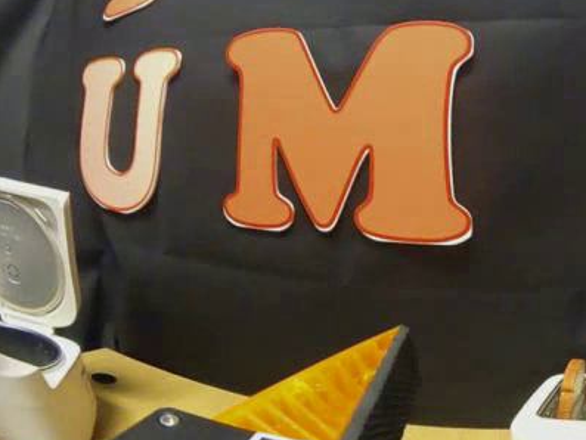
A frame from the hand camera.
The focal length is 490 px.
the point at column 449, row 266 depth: 57 centimetres.
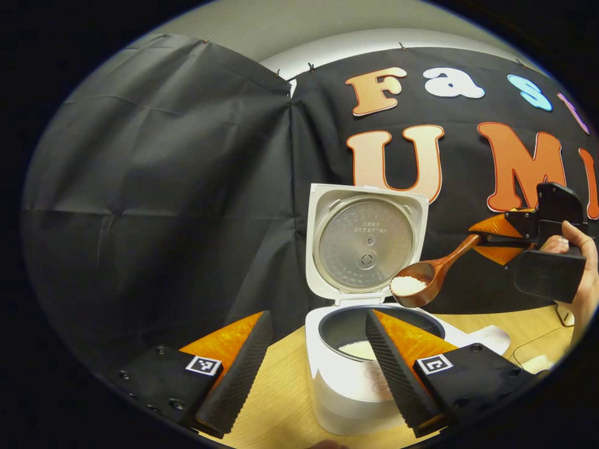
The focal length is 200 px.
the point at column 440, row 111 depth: 42 centimetres.
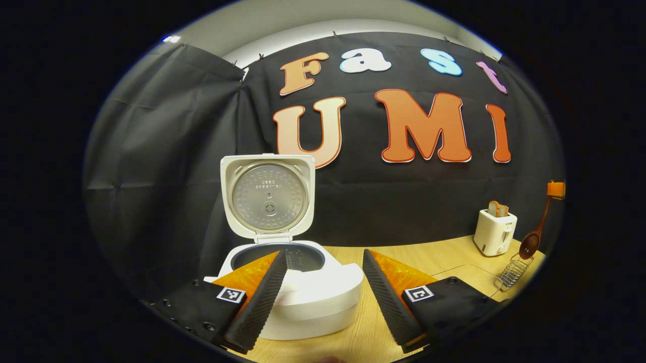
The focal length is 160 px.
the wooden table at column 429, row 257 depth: 44 centimetres.
